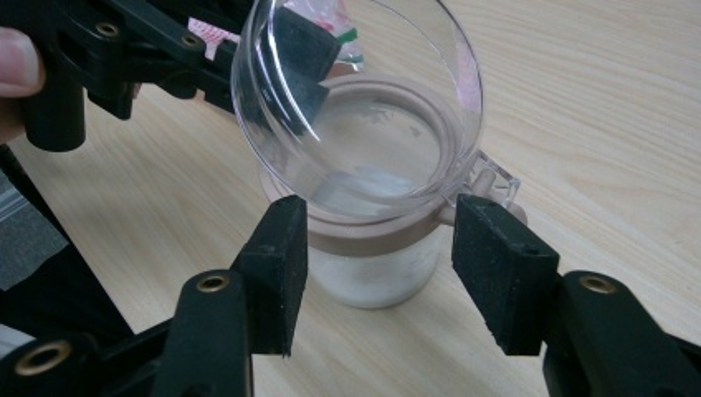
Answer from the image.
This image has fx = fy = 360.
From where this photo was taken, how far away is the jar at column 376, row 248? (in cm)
13
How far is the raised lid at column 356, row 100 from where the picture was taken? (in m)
0.14
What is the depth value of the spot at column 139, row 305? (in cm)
21
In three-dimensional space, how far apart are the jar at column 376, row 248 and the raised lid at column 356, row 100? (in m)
0.06
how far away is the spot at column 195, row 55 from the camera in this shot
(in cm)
11
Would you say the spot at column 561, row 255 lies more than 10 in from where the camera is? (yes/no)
No
